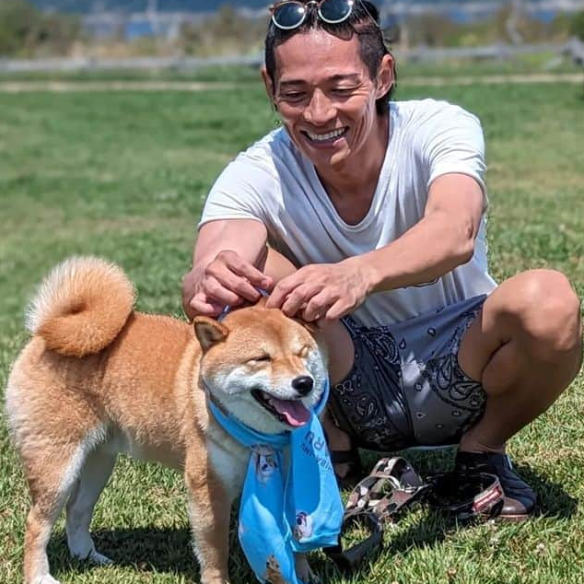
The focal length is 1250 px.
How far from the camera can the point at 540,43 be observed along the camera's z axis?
3980 centimetres

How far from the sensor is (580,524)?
151 inches

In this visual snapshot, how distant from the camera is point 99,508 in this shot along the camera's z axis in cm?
429

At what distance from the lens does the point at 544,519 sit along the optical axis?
12.7ft

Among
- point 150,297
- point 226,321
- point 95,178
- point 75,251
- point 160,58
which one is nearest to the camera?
point 226,321

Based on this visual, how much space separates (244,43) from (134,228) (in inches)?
1297

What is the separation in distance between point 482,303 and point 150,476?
1.42m

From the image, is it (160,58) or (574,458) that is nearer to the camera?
(574,458)

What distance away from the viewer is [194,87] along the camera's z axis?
27.6 m

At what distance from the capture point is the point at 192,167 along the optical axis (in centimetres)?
1472

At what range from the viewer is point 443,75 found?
2763 centimetres

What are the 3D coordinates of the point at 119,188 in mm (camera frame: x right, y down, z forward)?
(-1866, -1120, 13517)

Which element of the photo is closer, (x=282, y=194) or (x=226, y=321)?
(x=226, y=321)

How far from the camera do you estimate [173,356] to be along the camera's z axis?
138 inches

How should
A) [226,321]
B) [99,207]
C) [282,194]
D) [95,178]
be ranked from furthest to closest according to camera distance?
[95,178]
[99,207]
[282,194]
[226,321]

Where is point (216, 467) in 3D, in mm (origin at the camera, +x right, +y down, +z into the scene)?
(-202, 467, 3347)

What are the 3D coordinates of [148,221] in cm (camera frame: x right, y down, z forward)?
(-127, -63, 1114)

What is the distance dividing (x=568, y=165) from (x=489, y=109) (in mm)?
6504

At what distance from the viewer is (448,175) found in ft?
11.8

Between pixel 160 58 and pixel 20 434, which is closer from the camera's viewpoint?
pixel 20 434

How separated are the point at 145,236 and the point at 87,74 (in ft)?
79.1

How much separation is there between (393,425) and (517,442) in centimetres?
67

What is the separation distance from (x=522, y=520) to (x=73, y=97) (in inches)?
903
